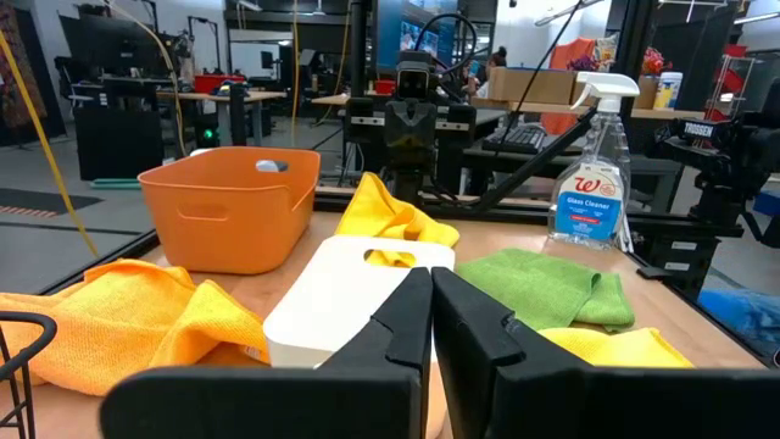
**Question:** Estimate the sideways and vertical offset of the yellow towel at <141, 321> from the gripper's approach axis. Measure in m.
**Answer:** To center the yellow towel at <141, 321> on the tool axis, the gripper moves 0.240 meters to the left and 0.150 meters down.

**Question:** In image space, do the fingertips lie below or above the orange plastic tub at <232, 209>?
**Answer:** In the frame, the fingertips are below the orange plastic tub at <232, 209>.

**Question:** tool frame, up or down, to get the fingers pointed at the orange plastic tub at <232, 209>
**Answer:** In the gripper frame, the vertical direction toward the orange plastic tub at <232, 209> is down.

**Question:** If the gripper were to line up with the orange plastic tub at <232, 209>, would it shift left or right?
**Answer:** Left!

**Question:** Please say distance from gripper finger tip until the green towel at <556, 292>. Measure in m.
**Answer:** Around 0.405 meters, I'd say.

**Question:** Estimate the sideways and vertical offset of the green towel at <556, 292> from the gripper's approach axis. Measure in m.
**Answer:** In the end effector's frame, pointing the fingers straight at the green towel at <556, 292> calls for a shift of 0.182 meters to the right and 0.180 meters down.

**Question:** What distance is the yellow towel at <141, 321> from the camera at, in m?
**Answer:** The camera is 0.358 meters from the yellow towel at <141, 321>.

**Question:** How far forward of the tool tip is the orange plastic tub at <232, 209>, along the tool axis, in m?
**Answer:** That'd be 0.336 meters.

